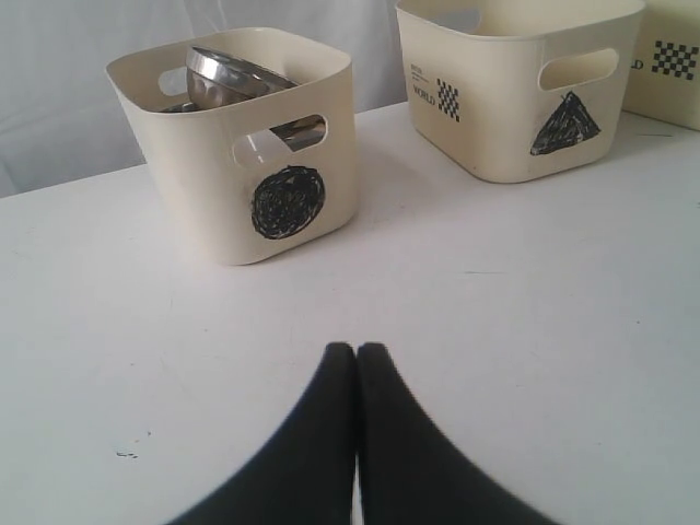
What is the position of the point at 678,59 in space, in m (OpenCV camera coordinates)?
(0.339, -0.184, 0.559)

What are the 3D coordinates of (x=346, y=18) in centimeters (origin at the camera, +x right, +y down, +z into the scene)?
(-0.4, -30.1, 74.0)

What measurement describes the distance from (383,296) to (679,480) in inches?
8.23

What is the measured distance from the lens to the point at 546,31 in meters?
0.617

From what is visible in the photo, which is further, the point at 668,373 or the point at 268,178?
the point at 268,178

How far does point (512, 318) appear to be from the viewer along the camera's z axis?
371 mm

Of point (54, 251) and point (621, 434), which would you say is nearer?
point (621, 434)

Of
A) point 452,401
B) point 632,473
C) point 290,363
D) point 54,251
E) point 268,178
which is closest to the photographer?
point 632,473

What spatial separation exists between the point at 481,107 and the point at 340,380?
0.437 meters

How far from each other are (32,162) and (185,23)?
26.6 centimetres

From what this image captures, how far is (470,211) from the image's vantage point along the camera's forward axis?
19.60 inches

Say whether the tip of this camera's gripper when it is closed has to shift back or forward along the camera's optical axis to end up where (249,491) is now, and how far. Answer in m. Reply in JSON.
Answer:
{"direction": "back", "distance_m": 0.054}

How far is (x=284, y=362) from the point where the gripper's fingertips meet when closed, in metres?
0.249

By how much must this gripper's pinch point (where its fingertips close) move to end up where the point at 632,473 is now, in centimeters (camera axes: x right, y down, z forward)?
(13.9, 8.5, 15.1)

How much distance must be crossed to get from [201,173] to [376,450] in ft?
1.145

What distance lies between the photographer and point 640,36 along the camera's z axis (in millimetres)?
581

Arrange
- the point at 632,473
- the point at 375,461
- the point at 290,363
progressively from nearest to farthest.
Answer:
1. the point at 375,461
2. the point at 632,473
3. the point at 290,363

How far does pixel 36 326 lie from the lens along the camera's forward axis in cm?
42.4

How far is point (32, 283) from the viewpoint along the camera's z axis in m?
0.478

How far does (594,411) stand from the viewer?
0.302 metres

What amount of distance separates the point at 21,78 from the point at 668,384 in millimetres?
719

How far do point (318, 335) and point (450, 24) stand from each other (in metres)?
0.469

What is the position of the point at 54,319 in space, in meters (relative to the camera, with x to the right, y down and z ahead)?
(-0.233, 0.065, 0.429)

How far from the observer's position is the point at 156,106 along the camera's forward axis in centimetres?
54.8

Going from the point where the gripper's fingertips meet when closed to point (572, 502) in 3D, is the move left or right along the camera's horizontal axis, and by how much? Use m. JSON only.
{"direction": "right", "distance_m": 0.106}

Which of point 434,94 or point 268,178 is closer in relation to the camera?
point 268,178

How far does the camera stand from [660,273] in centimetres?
39.6
